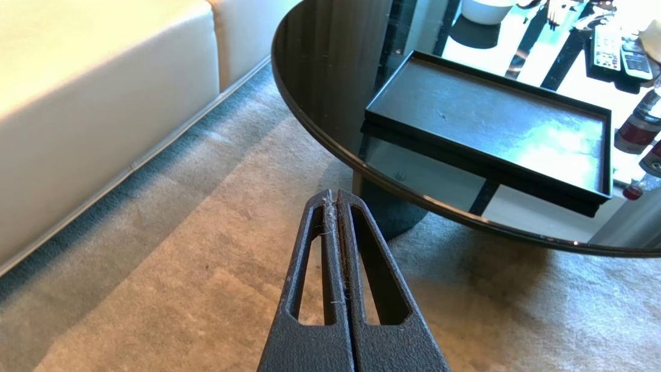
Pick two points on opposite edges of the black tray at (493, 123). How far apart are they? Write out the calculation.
True size ~ 36.3 cm
Edges: (385, 83), (610, 167)
Size in the image = sqrt((610 - 385)**2 + (167 - 83)**2) = 240 px
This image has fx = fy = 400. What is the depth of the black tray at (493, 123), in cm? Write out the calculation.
Depth = focal length * true size / size in the image = 400 * 36.3 / 240 = 60.5 cm
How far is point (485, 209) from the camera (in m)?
0.520
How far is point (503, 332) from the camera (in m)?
0.882
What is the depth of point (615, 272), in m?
1.007
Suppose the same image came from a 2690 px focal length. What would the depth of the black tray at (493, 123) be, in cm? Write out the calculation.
Depth = focal length * true size / size in the image = 2690 * 36.3 / 240 = 406.9 cm
